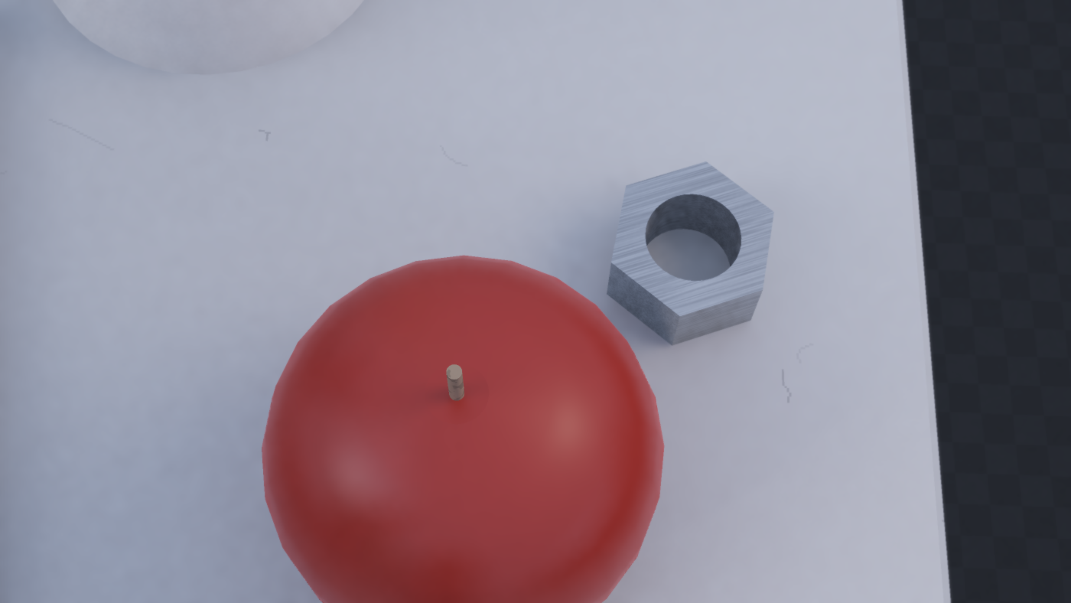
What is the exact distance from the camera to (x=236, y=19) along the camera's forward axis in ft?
1.039

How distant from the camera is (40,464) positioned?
0.974 ft

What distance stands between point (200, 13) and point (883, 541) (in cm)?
18.5

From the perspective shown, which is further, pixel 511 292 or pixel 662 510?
pixel 662 510

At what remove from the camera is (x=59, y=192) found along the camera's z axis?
322 millimetres

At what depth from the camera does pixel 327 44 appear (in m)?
0.338

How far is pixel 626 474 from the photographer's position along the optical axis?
241mm

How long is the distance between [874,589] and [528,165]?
0.394ft

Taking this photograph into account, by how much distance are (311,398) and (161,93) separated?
0.405 feet

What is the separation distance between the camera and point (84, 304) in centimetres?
31.1

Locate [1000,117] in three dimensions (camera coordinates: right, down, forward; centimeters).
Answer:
(33.7, -13.3, 103.0)

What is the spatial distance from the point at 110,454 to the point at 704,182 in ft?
0.453

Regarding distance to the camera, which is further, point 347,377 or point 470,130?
point 470,130

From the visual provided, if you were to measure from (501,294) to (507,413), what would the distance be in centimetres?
2.4

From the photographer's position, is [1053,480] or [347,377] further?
[1053,480]

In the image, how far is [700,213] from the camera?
31.2cm

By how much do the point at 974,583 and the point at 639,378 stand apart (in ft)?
2.340

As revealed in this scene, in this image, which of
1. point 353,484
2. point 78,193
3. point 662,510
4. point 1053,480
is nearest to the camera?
point 353,484

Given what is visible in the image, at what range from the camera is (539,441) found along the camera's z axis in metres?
0.231

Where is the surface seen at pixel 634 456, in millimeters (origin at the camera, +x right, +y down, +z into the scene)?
(17, 26, 243)

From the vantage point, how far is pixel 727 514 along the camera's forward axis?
0.294 metres

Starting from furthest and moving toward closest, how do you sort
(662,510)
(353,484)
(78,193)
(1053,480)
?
(1053,480)
(78,193)
(662,510)
(353,484)

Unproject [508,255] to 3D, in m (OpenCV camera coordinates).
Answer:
(-0.006, -0.010, 0.317)
